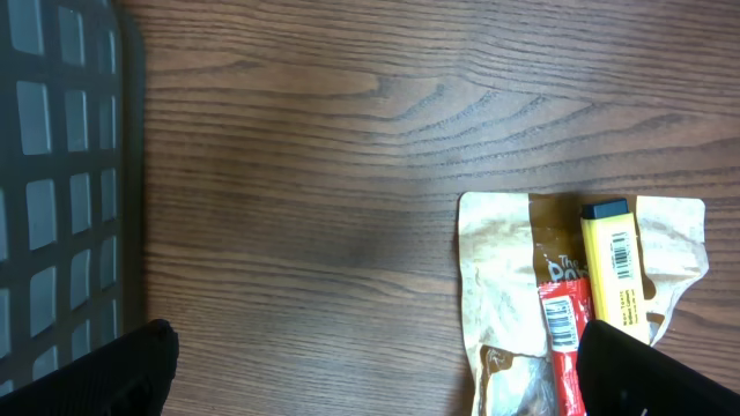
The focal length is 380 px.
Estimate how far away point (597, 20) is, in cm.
22.1
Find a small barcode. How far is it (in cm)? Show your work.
Location: (620, 238)
Opposite edges: (620, 232), (622, 277)
Size in the image = √((622 - 620)² + (277 - 232)²) = 45 px
True size ≈ 2.5 cm
Distance = focal length × true size / size in the image = 380 × 2.5 / 45 = 21.1 cm
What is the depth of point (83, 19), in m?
0.161
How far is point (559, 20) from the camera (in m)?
0.221
